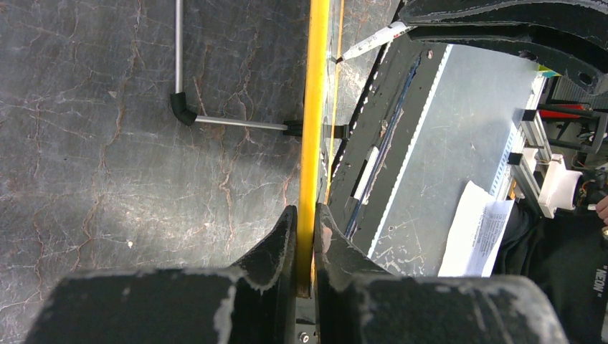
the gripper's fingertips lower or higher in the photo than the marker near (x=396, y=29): Lower.
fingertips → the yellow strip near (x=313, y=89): 7 cm.
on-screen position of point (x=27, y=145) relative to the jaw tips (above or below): Above.
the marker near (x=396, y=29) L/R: Right.
